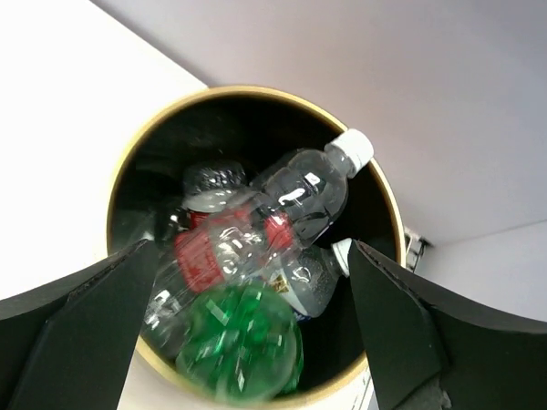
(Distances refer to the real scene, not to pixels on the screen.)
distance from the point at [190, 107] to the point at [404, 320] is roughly 217 millimetres
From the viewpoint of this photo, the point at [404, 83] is 421 millimetres away.
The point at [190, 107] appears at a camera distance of 260 millimetres.
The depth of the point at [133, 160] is 233 millimetres.
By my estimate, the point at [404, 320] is 93 millimetres from the camera.
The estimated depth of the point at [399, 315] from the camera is 96 millimetres.
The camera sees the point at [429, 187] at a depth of 537 millimetres.
